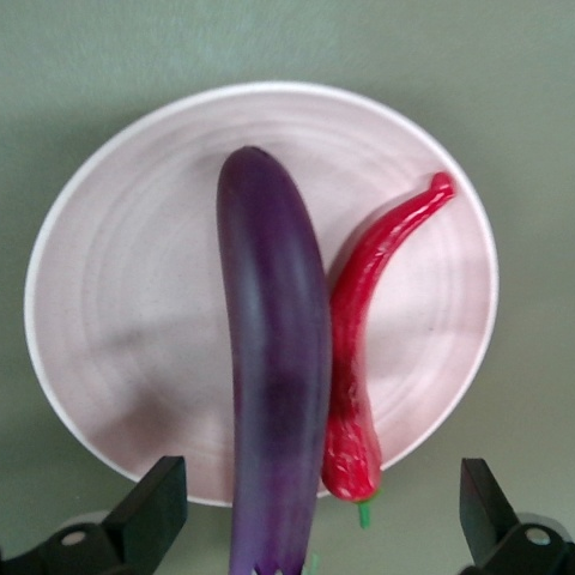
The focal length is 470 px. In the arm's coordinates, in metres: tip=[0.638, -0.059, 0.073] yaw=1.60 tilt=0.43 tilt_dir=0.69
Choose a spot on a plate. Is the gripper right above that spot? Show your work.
Plate: at (126, 322)
Going straight down, the gripper lands at: (317, 439)
Gap right in the picture ~ -0.069 m
Gap up in the picture ~ 0.033 m
Picture right, in the arm's axes = (cos(yaw), sin(yaw)) = (cos(1.60), sin(1.60)) = (-0.029, 1.000)
Picture up, in the arm's axes = (-sin(yaw), cos(yaw)) = (-1.000, -0.029)
Move = gap right * picture right + gap up * picture up = -0.069 * (-0.029, 1.000) + 0.033 * (-1.000, -0.029) = (-0.031, -0.070) m
Target = tip + move = (0.638, -0.059) + (-0.031, -0.070) = (0.607, -0.129) m
Length of the move = sqrt((-0.031)**2 + (-0.070)**2) = 0.077 m
Lined up (within 0.02 m)? 0.077 >= 0.02, so no
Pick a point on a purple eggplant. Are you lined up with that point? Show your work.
Purple eggplant: at (277, 298)
Going straight down, the gripper lands at: (317, 439)
Gap right in the picture ~ -0.009 m
Gap up in the picture ~ 0.058 m
Picture right, in the arm's axes = (cos(yaw), sin(yaw)) = (cos(1.60), sin(1.60)) = (-0.029, 1.000)
Picture up, in the arm's axes = (-sin(yaw), cos(yaw)) = (-1.000, -0.029)
Move = gap right * picture right + gap up * picture up = -0.009 * (-0.029, 1.000) + 0.058 * (-1.000, -0.029) = (-0.058, -0.011) m
Target = tip + move = (0.638, -0.059) + (-0.058, -0.011) = (0.580, -0.070) m
Length of the move = sqrt((-0.058)**2 + (-0.011)**2) = 0.059 m
Lined up (within 0.02 m)? 0.059 >= 0.02, so no
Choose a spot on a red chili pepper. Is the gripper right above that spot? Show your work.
Red chili pepper: at (352, 464)
Going straight down, the gripper lands at: (317, 439)
Gap right in the picture ~ 0.020 m
Gap up in the picture ~ -0.040 m
Picture right, in the arm's axes = (cos(yaw), sin(yaw)) = (cos(1.60), sin(1.60)) = (-0.029, 1.000)
Picture up, in the arm's axes = (-sin(yaw), cos(yaw)) = (-1.000, -0.029)
Move = gap right * picture right + gap up * picture up = 0.020 * (-0.029, 1.000) + (-0.040) * (-1.000, -0.029) = (0.039, 0.021) m
Target = tip + move = (0.638, -0.059) + (0.039, 0.021) = (0.677, -0.038) m
Length of the move = sqrt(0.039**2 + 0.021**2) = 0.044 m
Lined up (within 0.02 m)? 0.044 >= 0.02, so no
